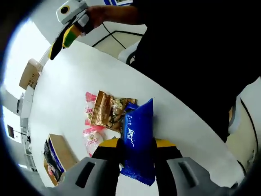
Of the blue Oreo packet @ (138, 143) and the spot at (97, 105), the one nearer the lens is the blue Oreo packet @ (138, 143).
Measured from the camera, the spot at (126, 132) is 97 millimeters away.
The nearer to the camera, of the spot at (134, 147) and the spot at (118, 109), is the spot at (134, 147).
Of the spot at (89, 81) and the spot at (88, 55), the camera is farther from the spot at (88, 55).
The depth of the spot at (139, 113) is 103 millimeters.
